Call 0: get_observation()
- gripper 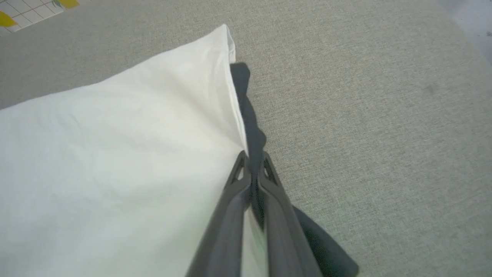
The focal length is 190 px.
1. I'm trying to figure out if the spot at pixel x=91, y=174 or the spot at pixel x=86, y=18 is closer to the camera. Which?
the spot at pixel x=91, y=174
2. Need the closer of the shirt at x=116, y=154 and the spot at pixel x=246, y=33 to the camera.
the shirt at x=116, y=154
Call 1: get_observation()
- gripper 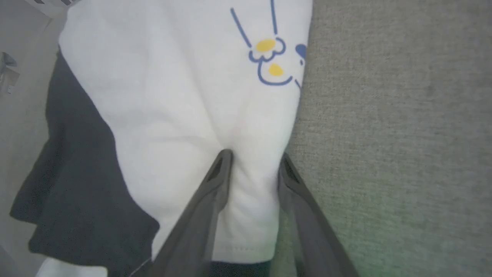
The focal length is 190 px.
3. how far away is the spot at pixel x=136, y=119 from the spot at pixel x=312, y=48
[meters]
0.133 metres
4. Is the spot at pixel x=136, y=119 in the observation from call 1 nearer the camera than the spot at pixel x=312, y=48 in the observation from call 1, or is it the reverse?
the spot at pixel x=312, y=48 in the observation from call 1
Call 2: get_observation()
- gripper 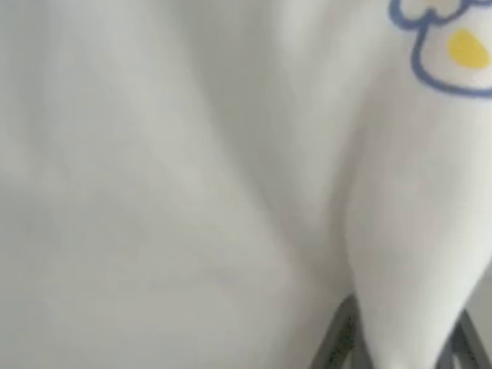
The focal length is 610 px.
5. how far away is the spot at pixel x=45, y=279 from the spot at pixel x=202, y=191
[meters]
0.038 metres
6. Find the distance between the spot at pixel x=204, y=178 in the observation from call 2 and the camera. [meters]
0.130 metres
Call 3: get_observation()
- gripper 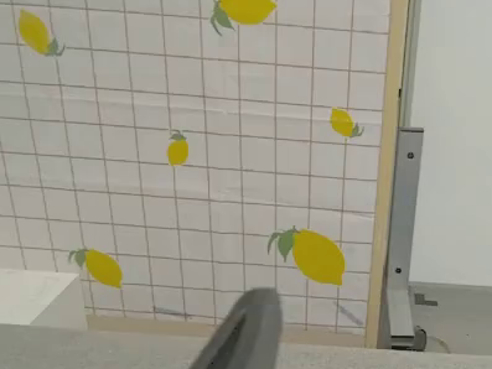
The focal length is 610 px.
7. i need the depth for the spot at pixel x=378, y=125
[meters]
0.852 metres
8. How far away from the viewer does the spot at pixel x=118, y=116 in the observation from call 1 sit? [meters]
0.149 metres
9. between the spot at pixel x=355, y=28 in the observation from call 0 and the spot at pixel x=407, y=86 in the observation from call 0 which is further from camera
the spot at pixel x=355, y=28 in the observation from call 0
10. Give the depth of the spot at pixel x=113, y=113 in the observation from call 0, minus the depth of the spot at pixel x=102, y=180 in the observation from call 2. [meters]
0.024 metres
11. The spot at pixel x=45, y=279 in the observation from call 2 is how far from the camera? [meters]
0.135 metres
